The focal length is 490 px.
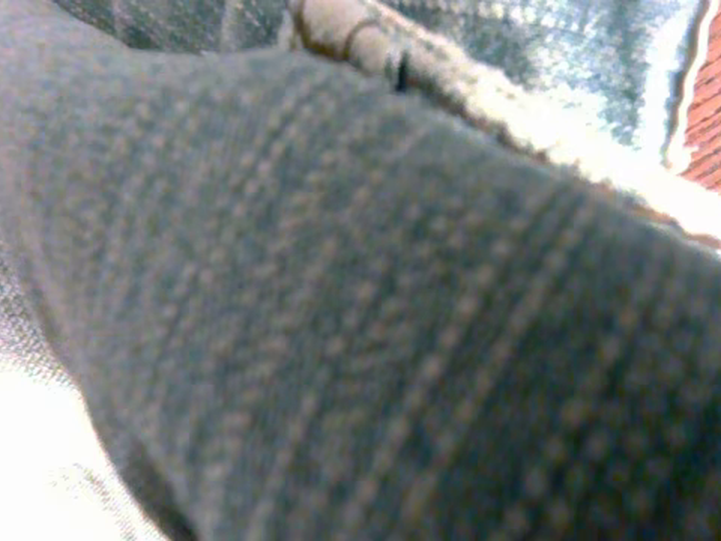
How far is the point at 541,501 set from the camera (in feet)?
0.133

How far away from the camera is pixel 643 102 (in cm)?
7.3

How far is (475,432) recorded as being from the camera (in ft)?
0.142

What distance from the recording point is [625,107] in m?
0.073

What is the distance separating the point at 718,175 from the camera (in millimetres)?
76

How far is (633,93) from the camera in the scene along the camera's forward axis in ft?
0.237

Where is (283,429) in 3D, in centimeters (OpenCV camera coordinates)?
(-0.8, 1.6, 5.0)

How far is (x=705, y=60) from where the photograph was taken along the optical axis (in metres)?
0.069

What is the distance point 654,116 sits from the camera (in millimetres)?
73

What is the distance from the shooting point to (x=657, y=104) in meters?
0.072
